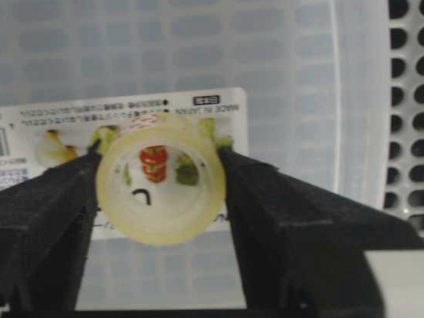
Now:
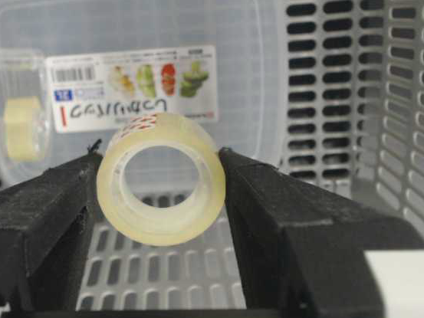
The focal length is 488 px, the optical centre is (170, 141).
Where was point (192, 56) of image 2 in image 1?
[201, 108]
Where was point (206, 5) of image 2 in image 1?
[228, 7]
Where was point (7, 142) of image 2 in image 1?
out of view
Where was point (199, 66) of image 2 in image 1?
[214, 127]
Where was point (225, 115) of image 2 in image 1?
hidden
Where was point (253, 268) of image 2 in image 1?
on the gripper
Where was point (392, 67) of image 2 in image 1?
out of view
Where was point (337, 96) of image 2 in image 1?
out of view
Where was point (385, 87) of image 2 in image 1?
out of view
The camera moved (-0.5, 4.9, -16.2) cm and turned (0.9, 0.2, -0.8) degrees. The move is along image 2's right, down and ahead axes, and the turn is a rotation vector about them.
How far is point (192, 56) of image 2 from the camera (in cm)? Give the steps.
Match in image 1: (201, 108)
Lens distortion: small
Without the rotation = (201, 108) rotated by (-0.9, -0.2, 0.8) degrees = (200, 116)
Shift in y = 116 − 56 = 60 px
Pixels from centre = 116 − 141 = -25 px
Depth = (focal length × move down − pixels from centre × move ahead) ÷ shift = (488 × 4.9 − (-25) × (-16.2)) ÷ 60 = (2391.2 − 405) ÷ 60 = 1986.2 ÷ 60 = 33.1 cm
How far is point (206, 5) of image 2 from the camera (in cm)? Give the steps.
Match in image 1: (228, 7)
Lens distortion: small
Without the rotation = (228, 7) rotated by (-0.9, -0.2, 0.8) degrees = (228, 16)
Shift in x = 228 − 206 = 22 px
Pixels from centre = 228 − 170 = 58 px
Depth = (focal length × move right − pixels from centre × move ahead) ÷ shift = (488 × (-0.5) − 58 × (-16.2)) ÷ 22 = (-244 − (-939.6)) ÷ 22 = 695.6 ÷ 22 = 31.6 cm
